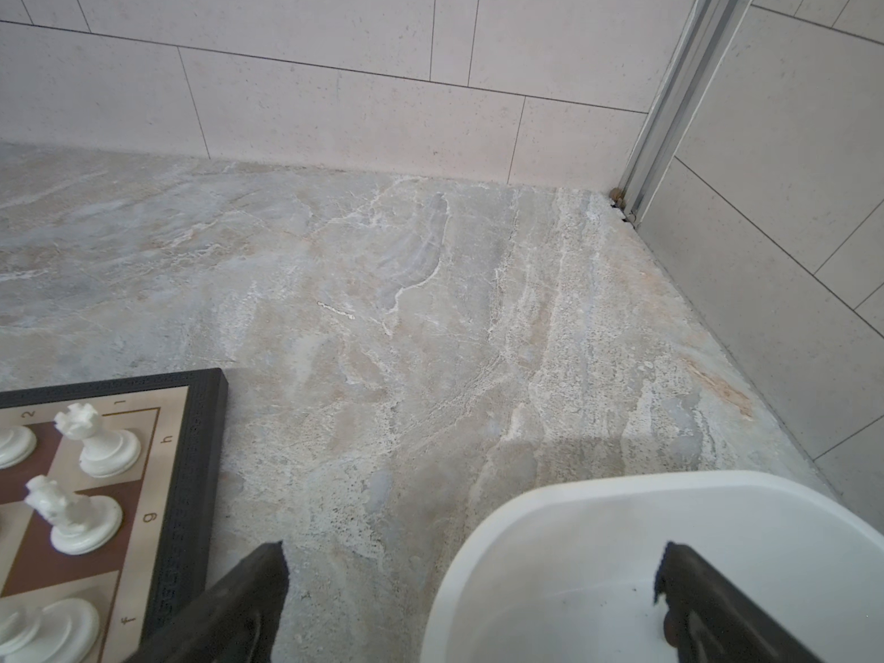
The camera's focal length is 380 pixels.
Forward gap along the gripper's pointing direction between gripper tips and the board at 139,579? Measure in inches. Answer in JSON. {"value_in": 0.9}
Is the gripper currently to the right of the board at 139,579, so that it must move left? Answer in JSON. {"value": true}
